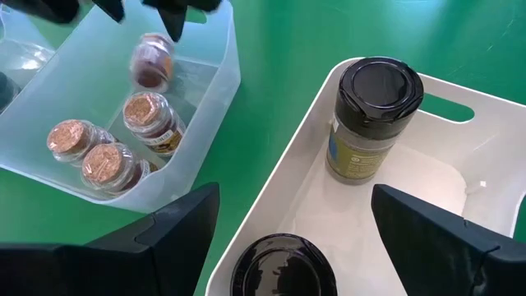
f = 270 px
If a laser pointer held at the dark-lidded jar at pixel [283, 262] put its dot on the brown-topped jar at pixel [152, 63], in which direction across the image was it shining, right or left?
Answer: left
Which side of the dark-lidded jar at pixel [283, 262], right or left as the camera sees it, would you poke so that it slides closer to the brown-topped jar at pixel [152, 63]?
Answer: right
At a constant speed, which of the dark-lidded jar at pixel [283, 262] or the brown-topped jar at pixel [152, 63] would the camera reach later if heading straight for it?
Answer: the brown-topped jar
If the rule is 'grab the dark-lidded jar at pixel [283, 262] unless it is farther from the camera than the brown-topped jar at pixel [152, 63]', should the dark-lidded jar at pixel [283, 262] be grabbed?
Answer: yes
